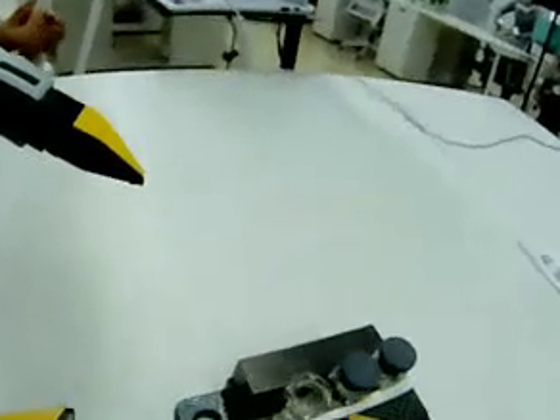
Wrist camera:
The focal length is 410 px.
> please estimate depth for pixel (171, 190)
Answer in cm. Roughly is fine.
34 centimeters
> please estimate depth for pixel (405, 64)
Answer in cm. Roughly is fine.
358 centimeters
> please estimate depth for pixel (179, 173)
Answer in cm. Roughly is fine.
36 centimeters
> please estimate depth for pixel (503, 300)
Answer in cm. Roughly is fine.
32 centimeters
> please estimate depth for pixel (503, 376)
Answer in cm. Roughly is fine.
25 centimeters
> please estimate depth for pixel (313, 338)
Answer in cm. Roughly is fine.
25 centimeters
